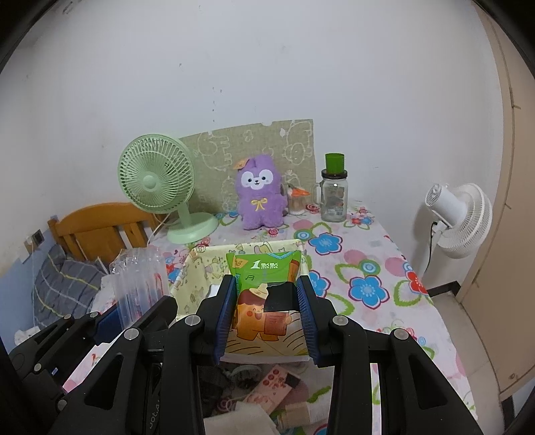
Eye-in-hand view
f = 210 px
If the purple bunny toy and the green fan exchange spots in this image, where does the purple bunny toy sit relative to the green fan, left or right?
left
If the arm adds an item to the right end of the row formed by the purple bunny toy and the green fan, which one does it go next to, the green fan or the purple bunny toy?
the purple bunny toy
